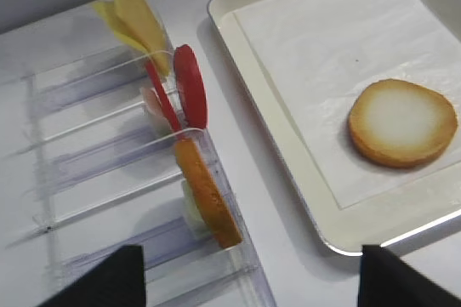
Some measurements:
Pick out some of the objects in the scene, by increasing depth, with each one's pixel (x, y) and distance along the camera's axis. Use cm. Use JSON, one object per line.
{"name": "orange toy food slice", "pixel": [213, 207], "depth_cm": 30.2}
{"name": "yellow toy cheese slice", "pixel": [105, 10], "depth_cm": 44.0}

